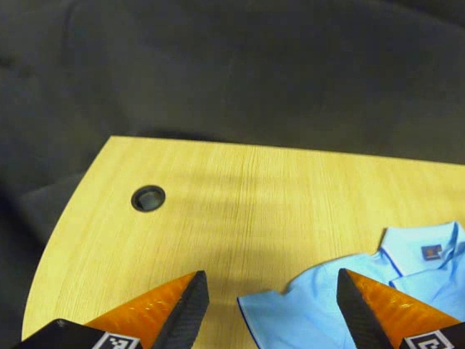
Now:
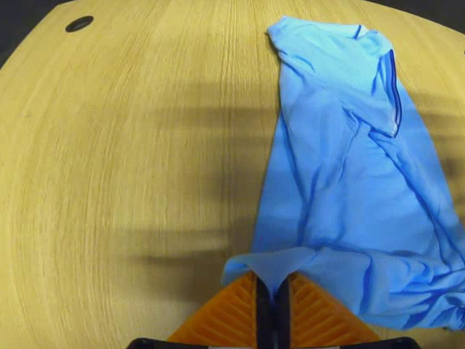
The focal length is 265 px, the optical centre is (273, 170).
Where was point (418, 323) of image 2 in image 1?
out of view
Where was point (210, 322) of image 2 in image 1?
on the gripper
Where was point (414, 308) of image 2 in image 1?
out of view
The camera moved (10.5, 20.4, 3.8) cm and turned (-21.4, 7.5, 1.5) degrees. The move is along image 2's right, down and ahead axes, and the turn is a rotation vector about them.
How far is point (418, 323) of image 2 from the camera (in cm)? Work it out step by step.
Same point in image 1: out of view, so can't triangulate
Depth: about 16.4 cm
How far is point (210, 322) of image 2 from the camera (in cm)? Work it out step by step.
Same point in image 1: it moves with the camera, so can't triangulate
Depth: about 8.8 cm
